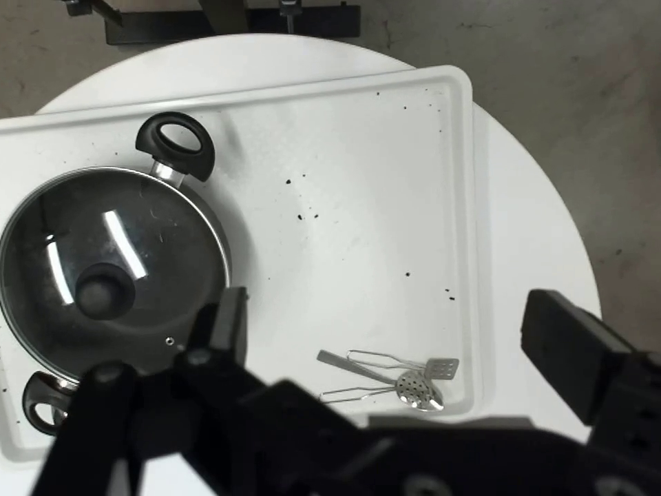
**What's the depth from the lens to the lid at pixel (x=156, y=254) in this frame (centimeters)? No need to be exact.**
59 centimeters

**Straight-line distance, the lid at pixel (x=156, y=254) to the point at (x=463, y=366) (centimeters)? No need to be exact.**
41 centimeters

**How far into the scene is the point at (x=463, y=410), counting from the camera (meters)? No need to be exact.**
0.68 meters

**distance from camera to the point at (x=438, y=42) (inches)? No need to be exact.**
52 inches

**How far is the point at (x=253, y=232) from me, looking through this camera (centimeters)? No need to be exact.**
61 centimeters

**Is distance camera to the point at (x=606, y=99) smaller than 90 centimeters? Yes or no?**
no

